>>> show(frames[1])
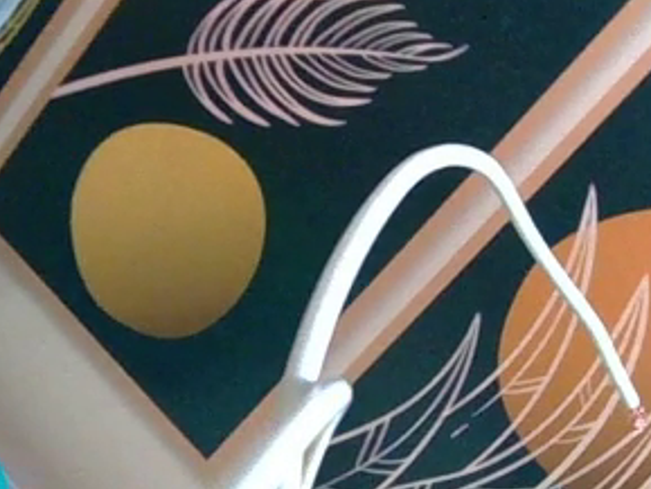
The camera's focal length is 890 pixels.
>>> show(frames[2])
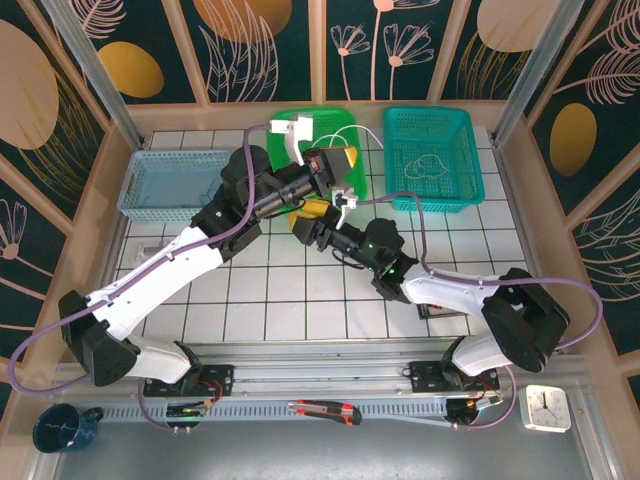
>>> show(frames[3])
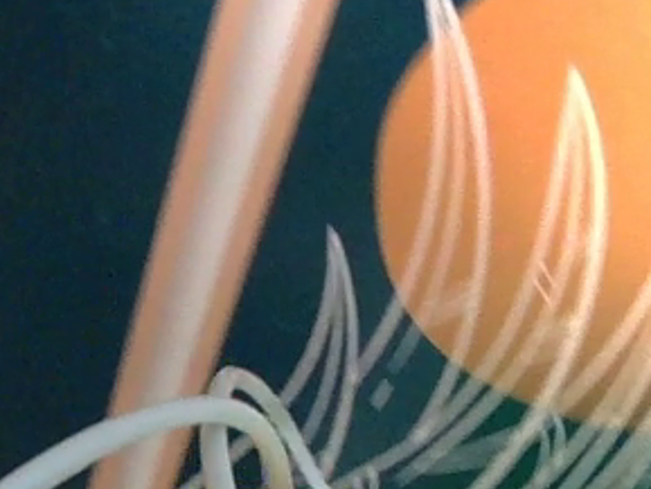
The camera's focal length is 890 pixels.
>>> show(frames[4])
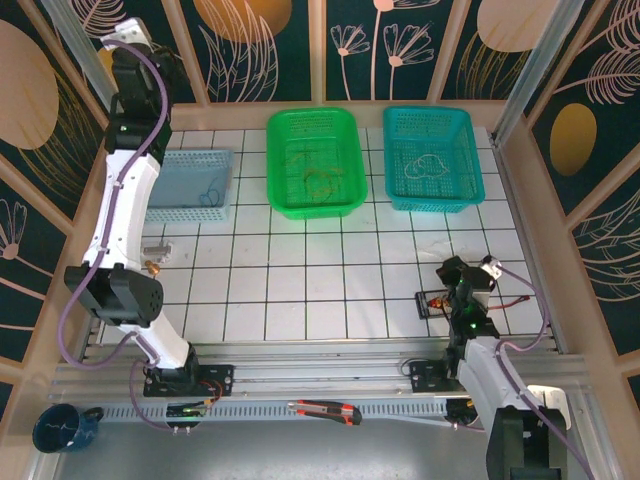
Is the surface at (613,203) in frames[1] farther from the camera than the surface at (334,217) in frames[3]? Yep
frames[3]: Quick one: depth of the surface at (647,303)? Approx. 14.8 inches
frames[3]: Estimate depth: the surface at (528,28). Approx. 12.9 inches
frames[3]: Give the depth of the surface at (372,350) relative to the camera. Approx. 16.0 inches
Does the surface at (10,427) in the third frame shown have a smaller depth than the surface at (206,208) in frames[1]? Yep
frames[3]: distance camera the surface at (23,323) Approx. 16.8 inches
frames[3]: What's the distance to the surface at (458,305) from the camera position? Approx. 15.3 inches
